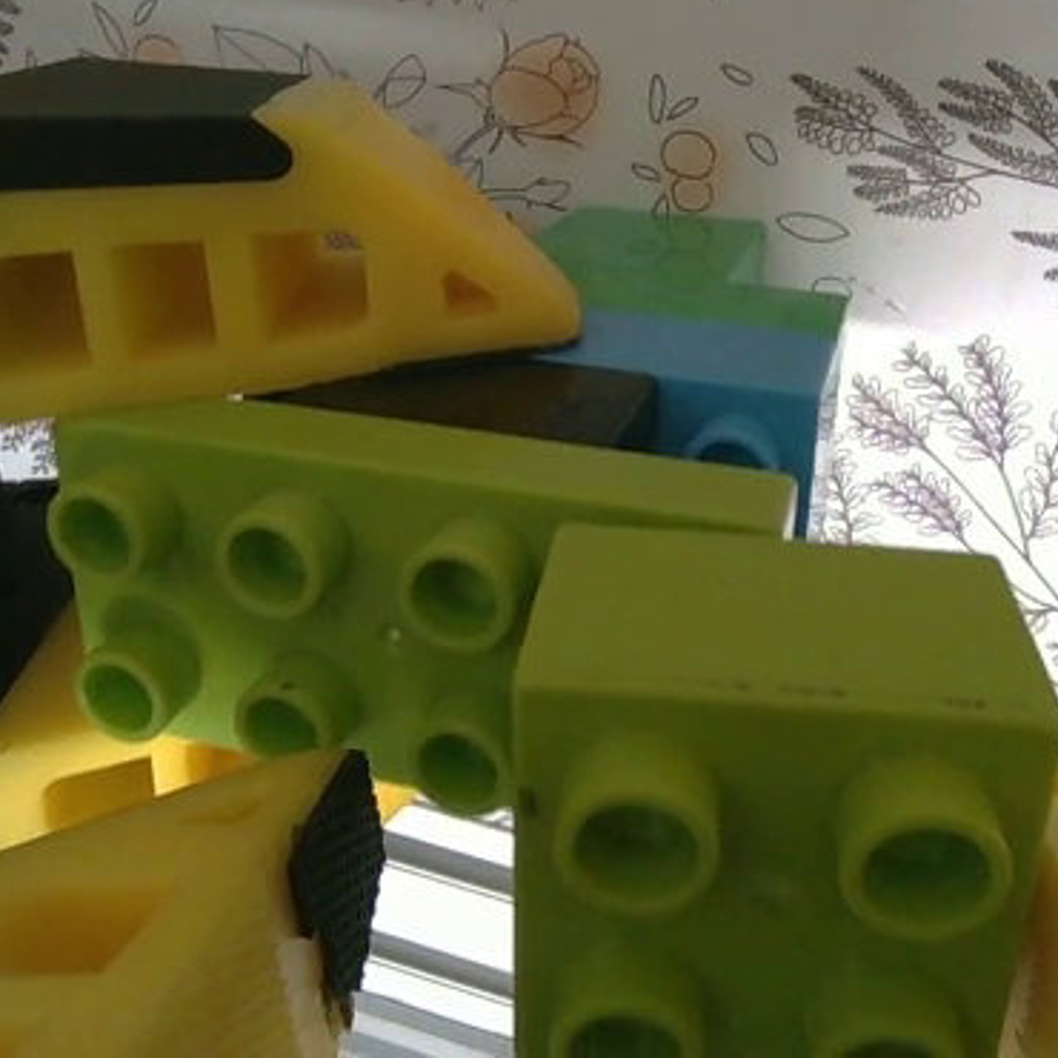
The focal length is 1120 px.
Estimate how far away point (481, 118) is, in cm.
18.8
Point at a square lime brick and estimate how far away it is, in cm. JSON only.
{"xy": [787, 744], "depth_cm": 6.5}
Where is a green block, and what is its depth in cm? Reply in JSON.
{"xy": [376, 576], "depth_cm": 9.1}
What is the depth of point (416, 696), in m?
0.095
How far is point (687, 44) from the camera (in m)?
0.176
